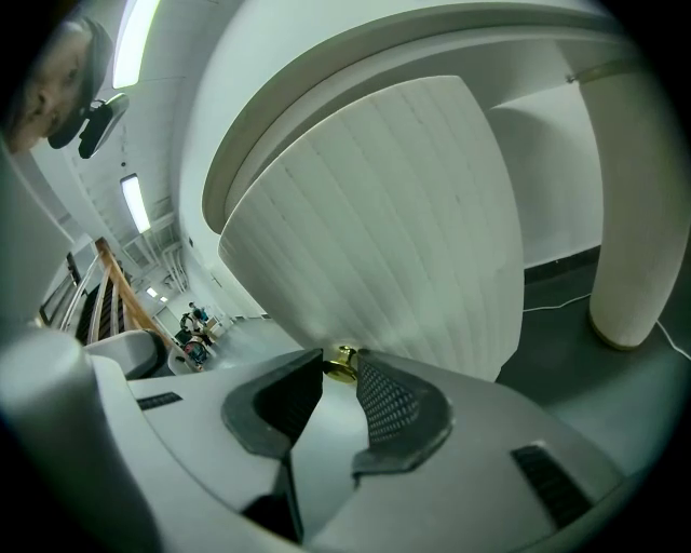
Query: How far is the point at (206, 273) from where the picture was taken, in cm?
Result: 289.2
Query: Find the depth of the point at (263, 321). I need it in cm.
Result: 250.8
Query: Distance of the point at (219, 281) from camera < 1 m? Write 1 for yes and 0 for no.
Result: 0
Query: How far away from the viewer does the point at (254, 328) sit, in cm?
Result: 248.1
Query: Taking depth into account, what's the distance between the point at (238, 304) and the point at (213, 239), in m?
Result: 1.712
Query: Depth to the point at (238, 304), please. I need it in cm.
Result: 292.2
